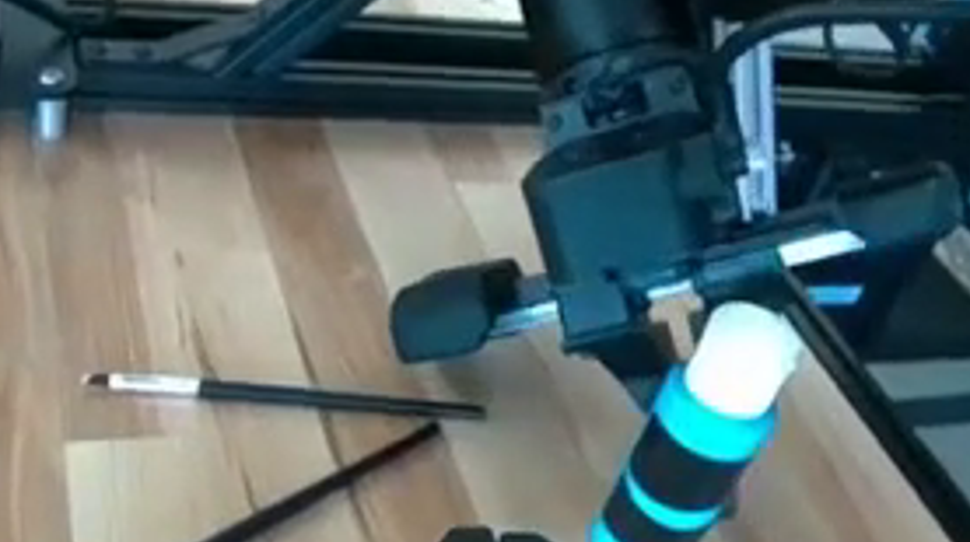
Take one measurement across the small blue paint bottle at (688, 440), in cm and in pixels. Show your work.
True span ≈ 3.1 cm
Opposite edges: (651, 417), (740, 472)
Span in pixels = √((740 − 651)² + (472 − 417)²) = 105 px
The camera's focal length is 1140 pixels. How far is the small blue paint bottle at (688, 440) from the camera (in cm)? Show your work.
Distance from the camera = focal length × true span ÷ span in pixels = 1140 × 3.1 ÷ 105 = 33.7 cm
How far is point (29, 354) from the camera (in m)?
0.397
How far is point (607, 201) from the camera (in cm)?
34.7
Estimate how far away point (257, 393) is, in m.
0.402
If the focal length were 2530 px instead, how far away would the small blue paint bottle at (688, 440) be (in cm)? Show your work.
Distance from the camera = focal length × true span ÷ span in pixels = 2530 × 3.1 ÷ 105 = 74.7 cm
